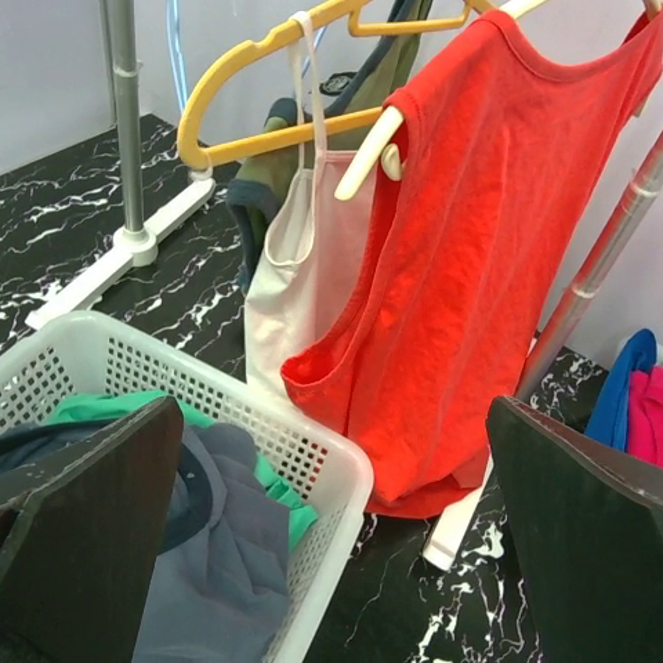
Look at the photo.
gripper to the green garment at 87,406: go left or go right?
left
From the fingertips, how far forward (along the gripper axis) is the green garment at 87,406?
195 mm
